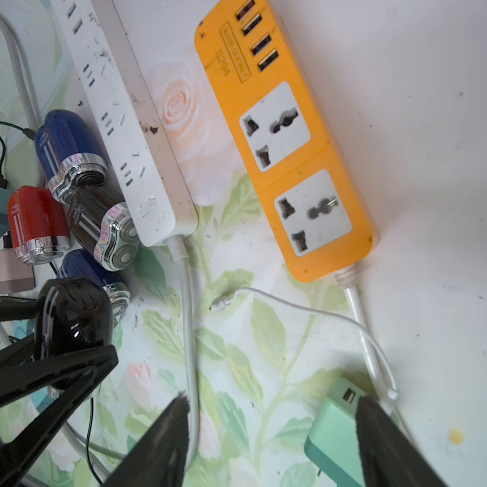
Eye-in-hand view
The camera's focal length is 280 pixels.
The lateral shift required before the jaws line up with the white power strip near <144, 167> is 9.5 cm to the left.
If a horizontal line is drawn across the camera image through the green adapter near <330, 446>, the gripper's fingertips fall above it.
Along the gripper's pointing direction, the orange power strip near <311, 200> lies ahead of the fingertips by 8.2 cm.
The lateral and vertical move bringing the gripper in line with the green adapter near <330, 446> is 3.3 cm to the right and 8.0 cm down.
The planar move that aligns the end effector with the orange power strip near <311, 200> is 2.0 cm to the right and 4.2 cm up.
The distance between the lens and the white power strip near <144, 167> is 20.5 cm.
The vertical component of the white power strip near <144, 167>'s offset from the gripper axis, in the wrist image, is 4.6 cm up.
